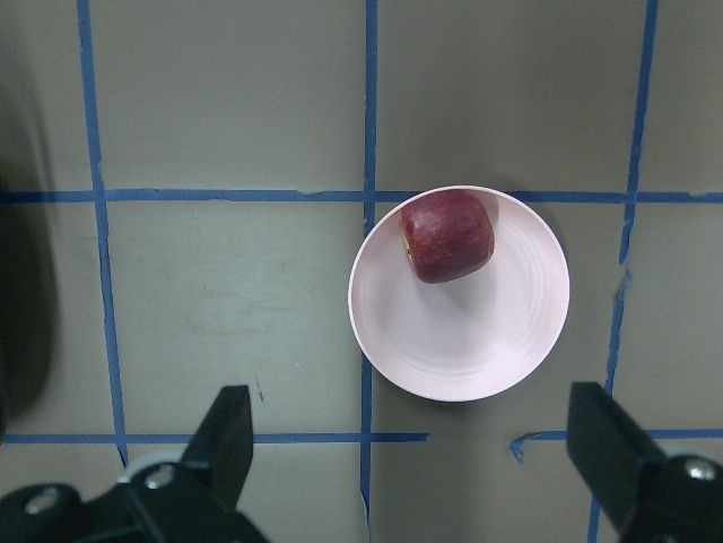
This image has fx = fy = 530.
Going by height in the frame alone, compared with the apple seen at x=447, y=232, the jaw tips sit lower.
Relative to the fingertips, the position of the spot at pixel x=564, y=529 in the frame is lower.
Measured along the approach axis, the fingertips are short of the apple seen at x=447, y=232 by 25 cm.
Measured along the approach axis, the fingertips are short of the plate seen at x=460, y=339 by 33 cm.
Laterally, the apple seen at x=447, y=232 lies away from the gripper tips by 4 cm right.
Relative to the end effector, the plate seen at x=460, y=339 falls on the right.
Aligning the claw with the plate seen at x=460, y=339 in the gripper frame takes 7 cm right and 10 cm down.
